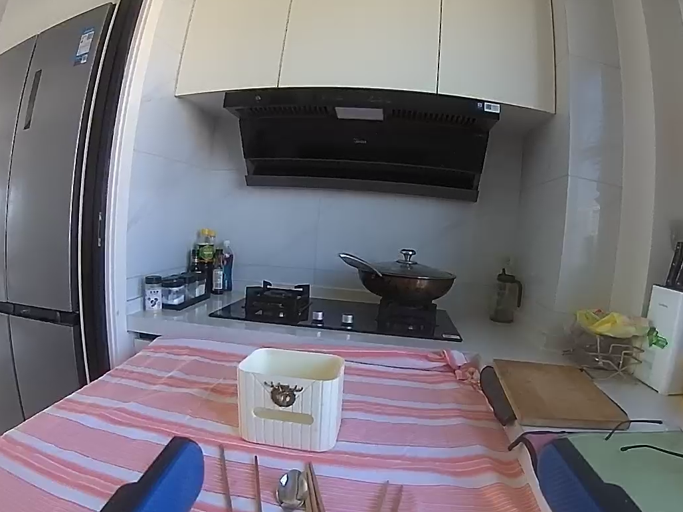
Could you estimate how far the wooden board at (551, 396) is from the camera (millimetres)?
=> 704mm
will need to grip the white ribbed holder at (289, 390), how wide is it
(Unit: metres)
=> 0.164m
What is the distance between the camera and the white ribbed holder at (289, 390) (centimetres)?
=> 59.9cm
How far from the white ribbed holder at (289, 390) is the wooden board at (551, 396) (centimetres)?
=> 47.4cm
